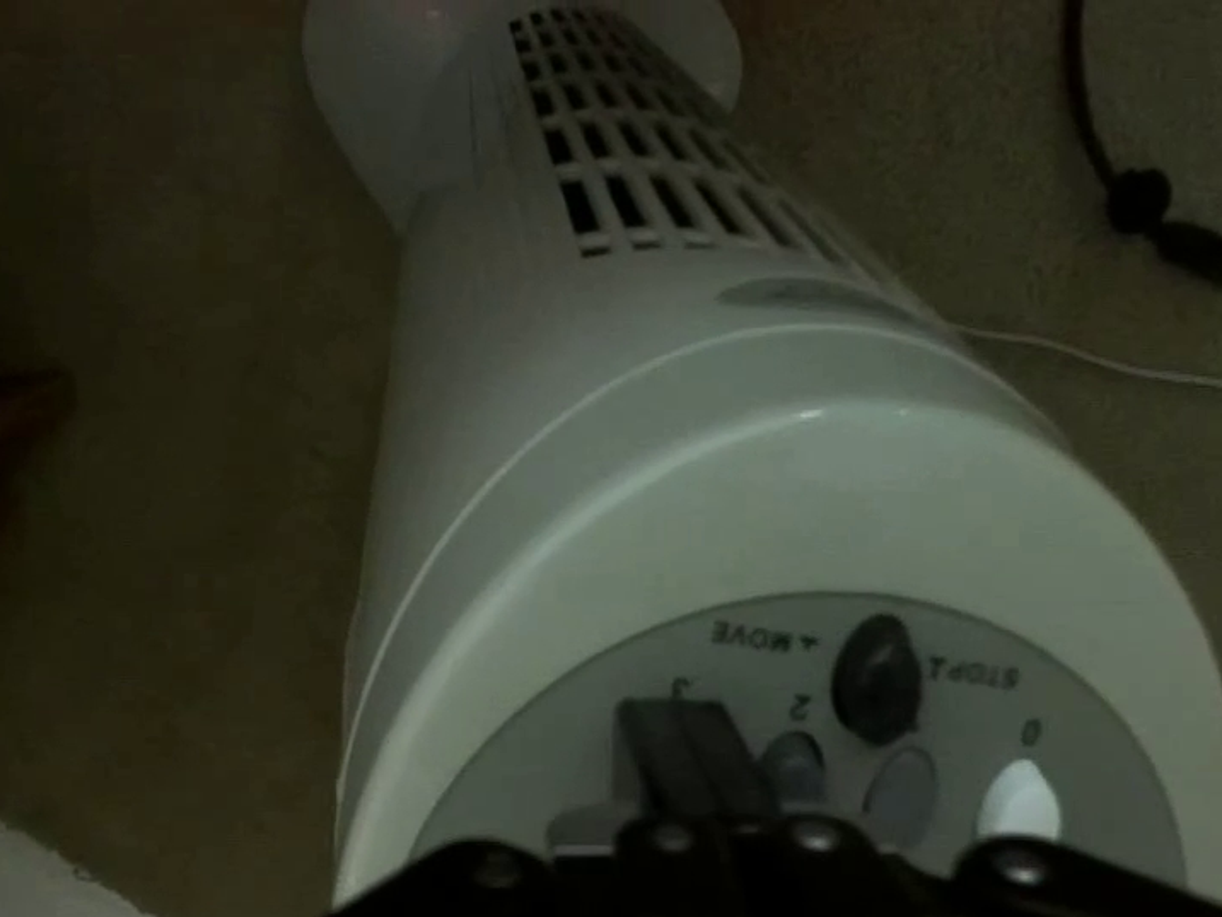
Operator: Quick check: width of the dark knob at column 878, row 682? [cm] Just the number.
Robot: 1.3
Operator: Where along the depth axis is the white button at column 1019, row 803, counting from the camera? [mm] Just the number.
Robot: 184
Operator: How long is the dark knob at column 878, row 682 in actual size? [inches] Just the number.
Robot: 0.7
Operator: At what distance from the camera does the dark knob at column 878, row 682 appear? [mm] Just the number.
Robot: 174
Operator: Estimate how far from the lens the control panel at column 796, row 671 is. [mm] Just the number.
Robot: 176
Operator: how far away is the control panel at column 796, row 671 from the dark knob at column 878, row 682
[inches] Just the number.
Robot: 0.4
